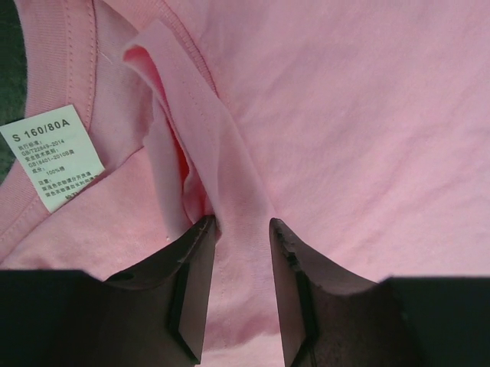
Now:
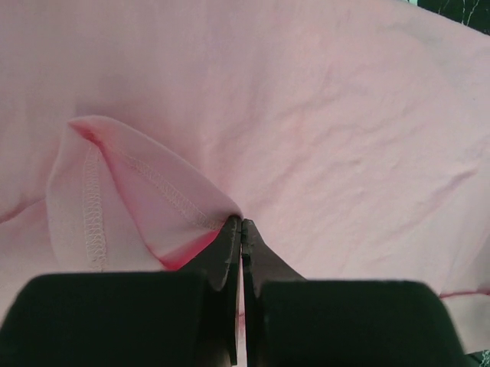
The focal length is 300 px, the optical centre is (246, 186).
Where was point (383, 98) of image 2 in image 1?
out of view
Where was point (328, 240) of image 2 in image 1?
[437, 266]
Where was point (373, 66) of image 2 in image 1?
out of view
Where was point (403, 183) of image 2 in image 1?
out of view
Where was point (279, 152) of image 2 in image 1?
[447, 166]
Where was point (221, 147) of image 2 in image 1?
[412, 140]
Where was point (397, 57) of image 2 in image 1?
out of view
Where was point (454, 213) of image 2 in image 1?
out of view
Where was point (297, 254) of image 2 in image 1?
[409, 268]
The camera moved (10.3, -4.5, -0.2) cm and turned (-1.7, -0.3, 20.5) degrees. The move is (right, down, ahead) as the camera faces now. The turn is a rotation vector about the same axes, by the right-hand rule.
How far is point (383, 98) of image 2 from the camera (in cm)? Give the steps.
In image 1: out of view, so can't triangulate
Estimated depth ~ 22.6 cm
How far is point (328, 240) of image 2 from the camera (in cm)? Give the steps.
In image 1: (437, 266)
Lens distortion: small
With the camera's turn undone = (437, 266) rotated by (1.7, 0.3, -20.5) degrees = (453, 185)
Shift in x = 453 - 328 = 125 px
Pixels from centre = 453 - 246 = 207 px
Depth = (focal length * move right - pixels from centre * move ahead) / shift = (300 * 10.3 - 207 * (-0.2)) / 125 = (3090 - (-41.4)) / 125 = 3131.4 / 125 = 25.1 cm
